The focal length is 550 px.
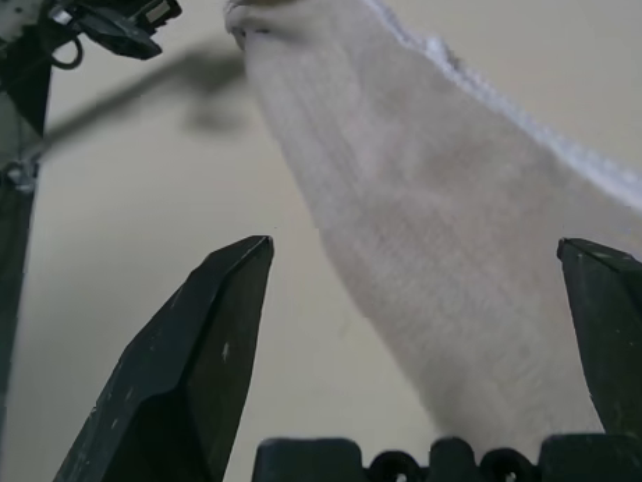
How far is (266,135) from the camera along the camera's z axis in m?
0.317

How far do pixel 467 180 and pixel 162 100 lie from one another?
0.267m

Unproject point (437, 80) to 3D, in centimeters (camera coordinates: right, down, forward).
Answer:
(6.4, -8.8, 29.3)

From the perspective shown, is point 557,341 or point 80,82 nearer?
point 557,341

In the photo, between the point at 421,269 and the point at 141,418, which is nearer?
the point at 141,418

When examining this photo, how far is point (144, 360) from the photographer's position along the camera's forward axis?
0.275 feet

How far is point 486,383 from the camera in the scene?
0.542 feet

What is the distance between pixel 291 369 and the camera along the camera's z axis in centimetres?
19.5

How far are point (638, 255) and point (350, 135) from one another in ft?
0.503

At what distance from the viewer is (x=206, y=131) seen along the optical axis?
348 millimetres

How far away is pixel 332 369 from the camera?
18.9cm

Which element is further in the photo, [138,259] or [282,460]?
[138,259]

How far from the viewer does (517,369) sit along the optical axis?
0.164 metres

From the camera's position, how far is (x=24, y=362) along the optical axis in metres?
0.251

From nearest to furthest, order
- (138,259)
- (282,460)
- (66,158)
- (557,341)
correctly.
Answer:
(282,460), (557,341), (138,259), (66,158)

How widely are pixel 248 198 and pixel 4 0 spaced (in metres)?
0.270

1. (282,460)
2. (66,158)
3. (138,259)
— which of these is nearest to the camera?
(282,460)

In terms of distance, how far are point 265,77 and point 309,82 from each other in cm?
4.5

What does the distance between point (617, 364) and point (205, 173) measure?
25.6cm

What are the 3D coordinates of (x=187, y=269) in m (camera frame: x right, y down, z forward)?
(-0.061, 0.013, 0.256)

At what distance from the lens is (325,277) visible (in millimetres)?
221

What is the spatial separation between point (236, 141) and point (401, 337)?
0.183 m

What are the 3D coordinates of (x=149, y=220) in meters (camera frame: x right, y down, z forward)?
(-0.091, -0.011, 0.298)
